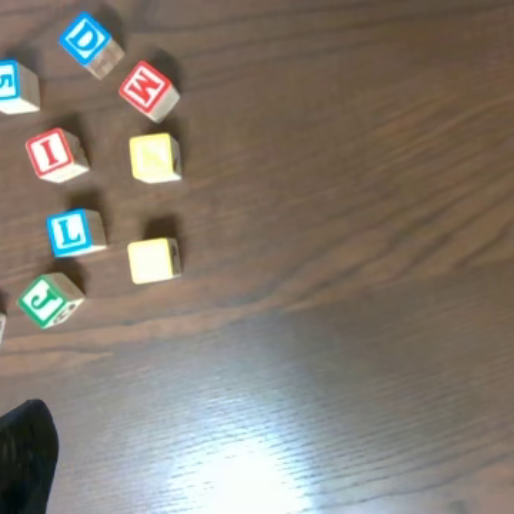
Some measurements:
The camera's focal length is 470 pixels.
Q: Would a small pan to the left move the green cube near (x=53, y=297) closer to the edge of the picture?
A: no
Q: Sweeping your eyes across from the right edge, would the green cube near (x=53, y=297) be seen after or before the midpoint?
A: after
